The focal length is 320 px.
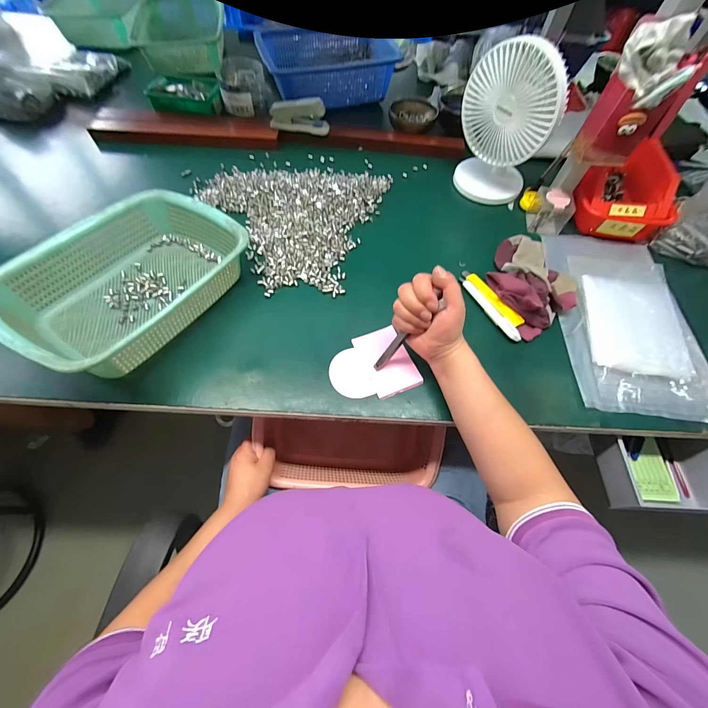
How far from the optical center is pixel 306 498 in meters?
0.293

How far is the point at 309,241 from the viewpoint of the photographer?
0.547m

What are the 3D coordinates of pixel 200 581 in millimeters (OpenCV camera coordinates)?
(-110, 164, 228)

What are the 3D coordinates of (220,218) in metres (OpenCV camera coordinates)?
(-0.205, -0.209, 0.486)

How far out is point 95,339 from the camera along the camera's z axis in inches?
17.46

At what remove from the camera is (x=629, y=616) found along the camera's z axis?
0.661ft

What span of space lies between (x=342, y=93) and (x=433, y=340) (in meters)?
0.740

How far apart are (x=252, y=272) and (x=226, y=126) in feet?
1.677

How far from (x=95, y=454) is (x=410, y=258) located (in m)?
1.261

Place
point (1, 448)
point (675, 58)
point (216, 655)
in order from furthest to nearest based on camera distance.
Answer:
point (1, 448) → point (675, 58) → point (216, 655)

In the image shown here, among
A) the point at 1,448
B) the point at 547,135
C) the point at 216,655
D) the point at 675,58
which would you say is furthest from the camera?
the point at 1,448

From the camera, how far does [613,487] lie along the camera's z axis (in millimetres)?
444

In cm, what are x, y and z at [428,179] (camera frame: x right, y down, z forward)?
(15.9, -37.2, 67.4)

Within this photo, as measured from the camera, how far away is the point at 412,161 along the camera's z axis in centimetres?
70.0

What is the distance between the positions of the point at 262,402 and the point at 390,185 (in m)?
0.519

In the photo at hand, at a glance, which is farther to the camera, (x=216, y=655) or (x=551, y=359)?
(x=551, y=359)

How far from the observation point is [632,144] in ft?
1.587

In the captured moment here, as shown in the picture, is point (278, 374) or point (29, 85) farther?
point (29, 85)

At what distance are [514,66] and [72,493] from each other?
160.0 centimetres

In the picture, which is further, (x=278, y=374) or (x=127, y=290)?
(x=127, y=290)

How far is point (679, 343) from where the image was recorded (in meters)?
0.460

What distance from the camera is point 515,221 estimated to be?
0.626 meters

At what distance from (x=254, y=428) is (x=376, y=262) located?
33.9 cm
